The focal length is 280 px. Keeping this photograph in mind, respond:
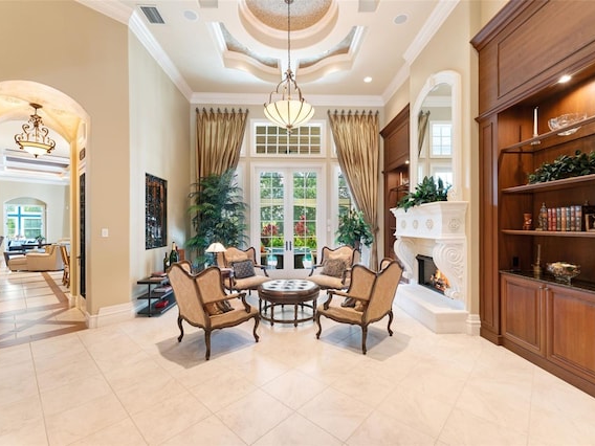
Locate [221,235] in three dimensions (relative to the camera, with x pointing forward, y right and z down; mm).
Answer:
(6108, -1650, 261)

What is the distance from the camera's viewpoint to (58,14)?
3.53m

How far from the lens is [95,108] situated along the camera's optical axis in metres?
3.86

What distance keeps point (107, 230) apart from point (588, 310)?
17.8 ft

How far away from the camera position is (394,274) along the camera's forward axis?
10.9 feet

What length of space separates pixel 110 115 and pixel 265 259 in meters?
4.12

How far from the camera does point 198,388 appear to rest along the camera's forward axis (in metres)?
2.43

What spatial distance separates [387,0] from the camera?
3.80 m

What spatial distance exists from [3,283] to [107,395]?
7.42 metres

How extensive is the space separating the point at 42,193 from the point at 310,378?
1539 centimetres

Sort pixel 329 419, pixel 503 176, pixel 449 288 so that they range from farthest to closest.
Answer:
pixel 449 288 → pixel 503 176 → pixel 329 419

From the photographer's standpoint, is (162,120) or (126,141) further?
(162,120)

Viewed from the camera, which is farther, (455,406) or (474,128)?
(474,128)

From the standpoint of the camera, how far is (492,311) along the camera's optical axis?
3.37 m

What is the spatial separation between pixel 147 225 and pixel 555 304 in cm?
539

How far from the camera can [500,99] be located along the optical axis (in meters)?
3.24

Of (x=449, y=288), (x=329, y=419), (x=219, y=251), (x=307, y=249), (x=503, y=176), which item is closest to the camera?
(x=329, y=419)

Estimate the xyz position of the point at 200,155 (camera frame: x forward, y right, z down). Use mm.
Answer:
(6461, -2228, -1556)

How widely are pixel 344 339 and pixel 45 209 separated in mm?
15370

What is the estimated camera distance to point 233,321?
126 inches

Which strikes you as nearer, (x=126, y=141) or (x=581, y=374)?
(x=581, y=374)

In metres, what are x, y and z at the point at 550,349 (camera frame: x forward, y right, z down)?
(2.69, 2.41, 1.20)

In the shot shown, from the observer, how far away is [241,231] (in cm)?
642
